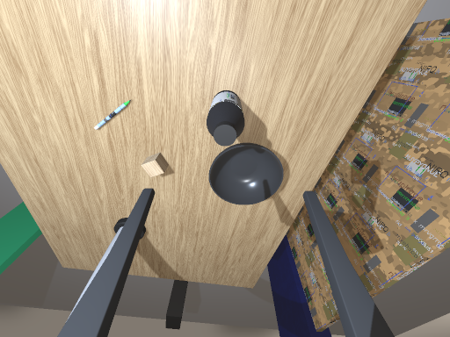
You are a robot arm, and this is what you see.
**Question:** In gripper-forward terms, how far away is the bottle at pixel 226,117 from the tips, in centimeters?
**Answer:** 13.8 centimeters or so.

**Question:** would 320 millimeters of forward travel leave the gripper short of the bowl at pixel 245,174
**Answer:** No

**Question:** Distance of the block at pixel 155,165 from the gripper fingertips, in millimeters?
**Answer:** 306 millimeters away.

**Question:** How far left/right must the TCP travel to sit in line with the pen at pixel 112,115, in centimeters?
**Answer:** About 23.7 centimeters to the left.

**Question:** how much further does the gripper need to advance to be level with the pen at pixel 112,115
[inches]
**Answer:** Still 9.5 inches.

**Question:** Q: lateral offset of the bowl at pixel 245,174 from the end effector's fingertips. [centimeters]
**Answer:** From here, 4.3 centimeters to the right.

